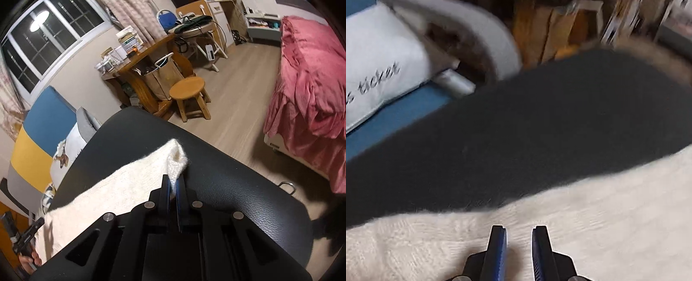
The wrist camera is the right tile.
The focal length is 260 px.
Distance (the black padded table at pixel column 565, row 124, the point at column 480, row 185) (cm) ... 10.6
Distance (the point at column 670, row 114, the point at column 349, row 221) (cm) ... 36.3
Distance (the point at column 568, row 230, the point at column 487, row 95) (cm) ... 16.0
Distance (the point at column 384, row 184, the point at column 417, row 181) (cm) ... 2.8
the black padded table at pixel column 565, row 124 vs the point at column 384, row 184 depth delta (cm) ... 6.9
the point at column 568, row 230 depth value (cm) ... 16.4
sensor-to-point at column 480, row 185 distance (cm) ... 18.5
